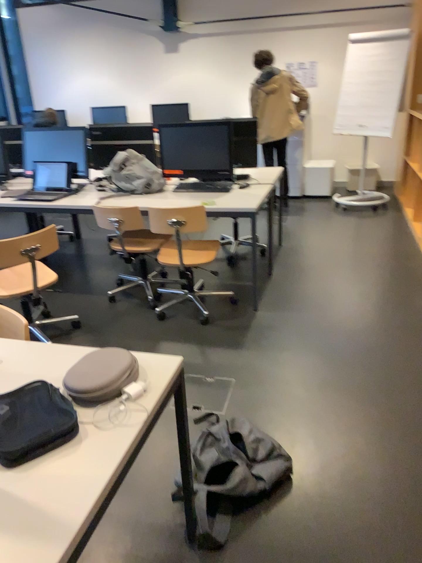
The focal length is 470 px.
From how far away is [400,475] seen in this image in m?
1.84

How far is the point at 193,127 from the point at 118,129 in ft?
2.89

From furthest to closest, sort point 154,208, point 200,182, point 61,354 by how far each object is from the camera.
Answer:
point 200,182 → point 154,208 → point 61,354

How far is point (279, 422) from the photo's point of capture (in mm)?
2160

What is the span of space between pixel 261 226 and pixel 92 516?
263 centimetres

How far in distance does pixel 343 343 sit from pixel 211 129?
5.84 ft

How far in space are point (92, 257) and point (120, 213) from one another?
4.33ft

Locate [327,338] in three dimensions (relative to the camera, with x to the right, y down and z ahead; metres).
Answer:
(0.70, 0.38, 2.80)

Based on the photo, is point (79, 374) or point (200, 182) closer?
point (79, 374)

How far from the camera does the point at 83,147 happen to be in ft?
13.0

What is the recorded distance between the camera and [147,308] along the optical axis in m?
3.35

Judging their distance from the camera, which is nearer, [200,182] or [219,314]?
[219,314]

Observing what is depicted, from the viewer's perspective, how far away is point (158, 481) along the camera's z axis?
1869 mm

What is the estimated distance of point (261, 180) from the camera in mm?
3611

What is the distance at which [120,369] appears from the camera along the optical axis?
4.04 feet

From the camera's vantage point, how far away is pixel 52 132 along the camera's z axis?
3.72 meters

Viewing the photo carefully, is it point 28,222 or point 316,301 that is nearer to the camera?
point 316,301

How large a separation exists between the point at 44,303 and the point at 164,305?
0.89m

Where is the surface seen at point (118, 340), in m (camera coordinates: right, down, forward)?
(-0.57, 0.41, 2.90)

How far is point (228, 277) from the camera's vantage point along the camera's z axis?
3.70 metres

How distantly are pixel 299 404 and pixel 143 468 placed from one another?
80cm

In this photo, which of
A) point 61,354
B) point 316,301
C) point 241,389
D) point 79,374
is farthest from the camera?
point 316,301

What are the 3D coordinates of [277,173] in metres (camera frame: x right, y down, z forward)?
(0.57, -0.87, 4.00)
